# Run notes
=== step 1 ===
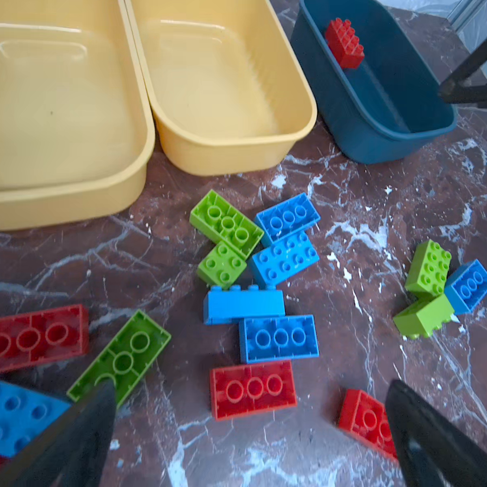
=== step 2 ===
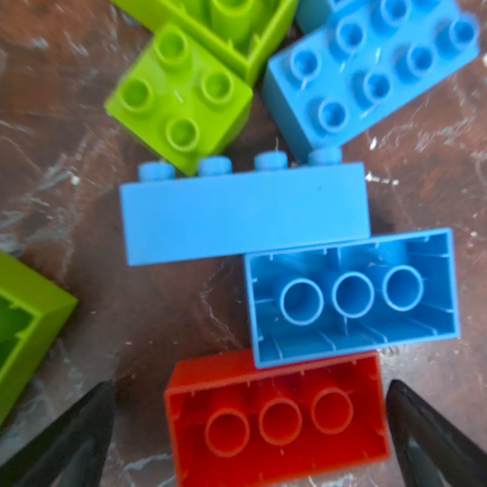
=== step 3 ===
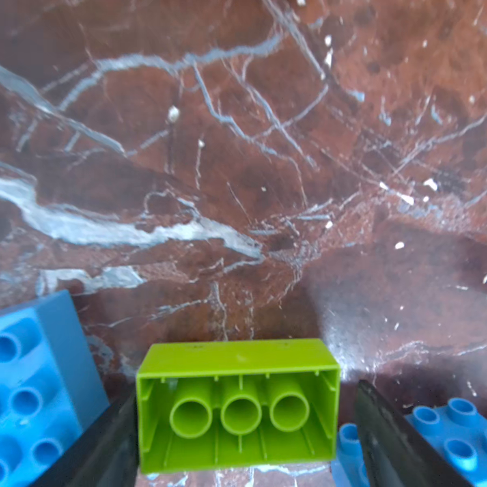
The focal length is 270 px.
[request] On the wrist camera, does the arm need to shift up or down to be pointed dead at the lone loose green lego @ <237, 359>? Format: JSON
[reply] {"answer": "up"}
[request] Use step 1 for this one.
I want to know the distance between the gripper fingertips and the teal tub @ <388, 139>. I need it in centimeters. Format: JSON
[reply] {"answer_cm": 31.0}
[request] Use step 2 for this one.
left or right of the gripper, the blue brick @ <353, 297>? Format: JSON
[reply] {"answer": "right"}
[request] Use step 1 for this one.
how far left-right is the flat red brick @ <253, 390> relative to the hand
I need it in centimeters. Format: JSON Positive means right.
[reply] {"right_cm": 0.4}
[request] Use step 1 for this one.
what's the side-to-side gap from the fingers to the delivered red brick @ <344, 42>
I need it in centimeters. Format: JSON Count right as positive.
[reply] {"right_cm": 13.7}
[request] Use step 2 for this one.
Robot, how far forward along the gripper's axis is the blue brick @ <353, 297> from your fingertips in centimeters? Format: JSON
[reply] {"answer_cm": 0.9}
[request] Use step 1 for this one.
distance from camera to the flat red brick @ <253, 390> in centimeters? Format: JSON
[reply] {"answer_cm": 21.3}
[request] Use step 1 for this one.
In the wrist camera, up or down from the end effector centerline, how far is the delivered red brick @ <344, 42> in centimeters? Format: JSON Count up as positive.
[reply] {"up_cm": 15.0}
